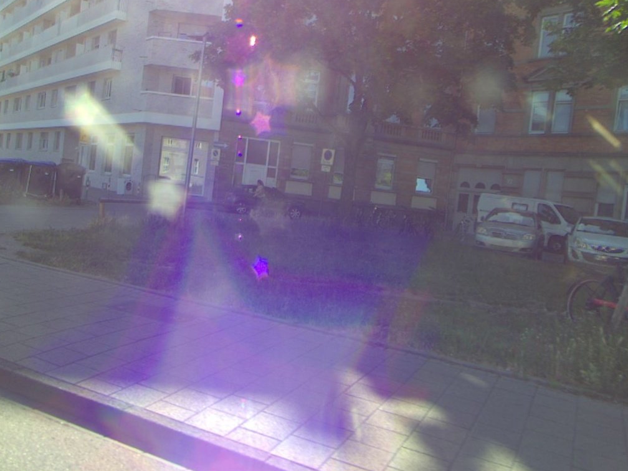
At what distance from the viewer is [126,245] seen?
1062 centimetres

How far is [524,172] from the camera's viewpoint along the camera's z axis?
106 ft

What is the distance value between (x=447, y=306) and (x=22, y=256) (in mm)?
5985

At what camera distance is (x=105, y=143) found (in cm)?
3655

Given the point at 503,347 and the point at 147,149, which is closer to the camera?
the point at 503,347

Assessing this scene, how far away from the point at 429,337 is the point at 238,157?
26.9 metres

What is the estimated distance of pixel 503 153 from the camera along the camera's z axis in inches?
1300

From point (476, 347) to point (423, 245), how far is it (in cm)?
1236

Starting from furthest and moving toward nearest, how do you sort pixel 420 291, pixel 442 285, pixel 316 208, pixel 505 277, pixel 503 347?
pixel 316 208 → pixel 505 277 → pixel 442 285 → pixel 420 291 → pixel 503 347

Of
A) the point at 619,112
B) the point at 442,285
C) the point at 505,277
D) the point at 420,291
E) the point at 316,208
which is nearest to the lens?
the point at 420,291

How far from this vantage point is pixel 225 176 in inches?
1261

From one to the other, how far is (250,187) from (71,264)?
24.5 m

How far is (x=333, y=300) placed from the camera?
26.2 feet

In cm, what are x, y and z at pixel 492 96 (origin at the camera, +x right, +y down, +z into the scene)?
(446, -341, 1611)

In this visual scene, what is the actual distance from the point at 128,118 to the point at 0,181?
549 inches

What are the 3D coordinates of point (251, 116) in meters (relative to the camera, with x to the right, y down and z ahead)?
(-3.35, -6.07, 32.15)

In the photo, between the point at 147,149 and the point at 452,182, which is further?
the point at 452,182

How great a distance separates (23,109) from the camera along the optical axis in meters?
49.6

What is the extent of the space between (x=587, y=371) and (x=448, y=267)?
8.14 metres

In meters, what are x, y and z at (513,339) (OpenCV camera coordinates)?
(2.16, 1.10, 7.16)

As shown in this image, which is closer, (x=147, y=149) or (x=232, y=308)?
(x=232, y=308)

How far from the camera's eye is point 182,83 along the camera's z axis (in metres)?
33.3

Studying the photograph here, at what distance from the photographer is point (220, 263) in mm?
10037
